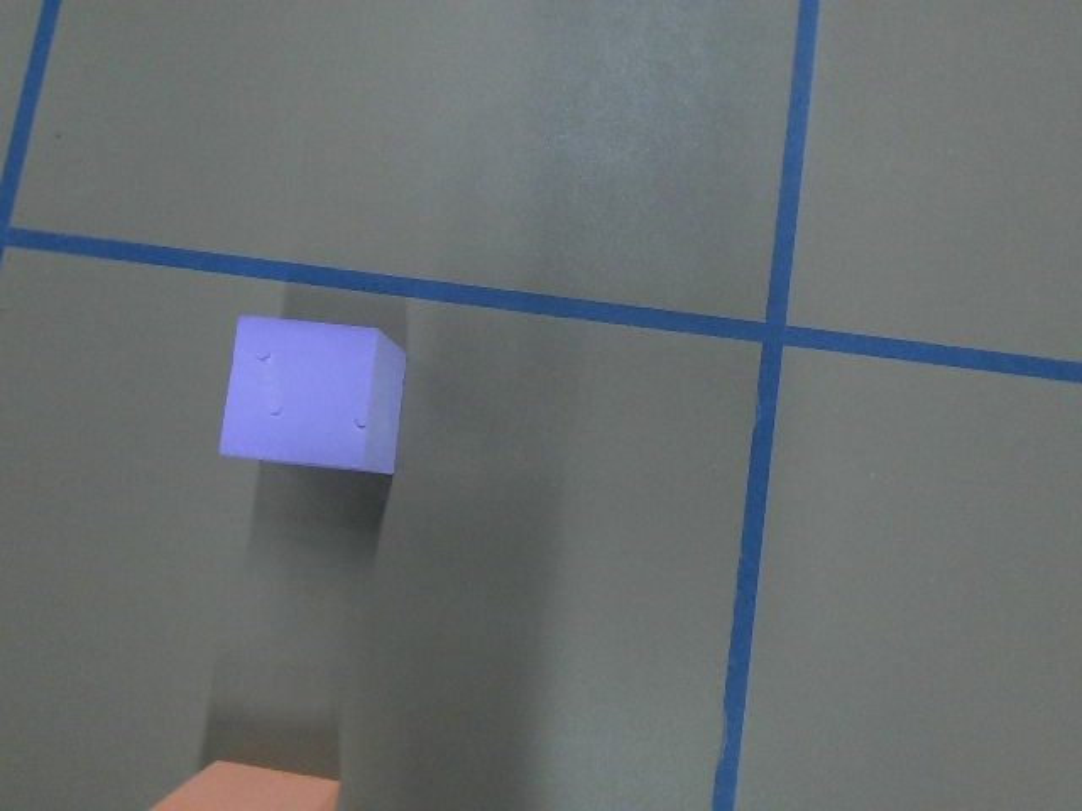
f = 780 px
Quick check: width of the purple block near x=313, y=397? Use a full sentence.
To fit around the purple block near x=313, y=397, the fingers should spread 8.0 cm.
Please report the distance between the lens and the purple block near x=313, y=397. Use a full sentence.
The distance between the lens and the purple block near x=313, y=397 is 32.9 cm.
